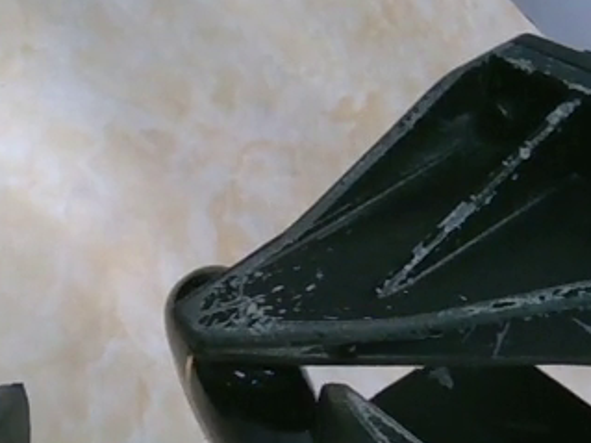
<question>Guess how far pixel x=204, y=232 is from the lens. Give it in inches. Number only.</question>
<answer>15.6</answer>
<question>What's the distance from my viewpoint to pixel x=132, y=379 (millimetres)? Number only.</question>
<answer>343</answer>
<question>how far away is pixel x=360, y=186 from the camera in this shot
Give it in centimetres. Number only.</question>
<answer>15.5</answer>
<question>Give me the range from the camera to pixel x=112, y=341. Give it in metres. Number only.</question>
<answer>0.342</answer>
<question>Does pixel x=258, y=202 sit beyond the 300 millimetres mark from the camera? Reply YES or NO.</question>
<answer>YES</answer>
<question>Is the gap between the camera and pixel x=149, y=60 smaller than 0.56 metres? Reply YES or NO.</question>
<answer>YES</answer>
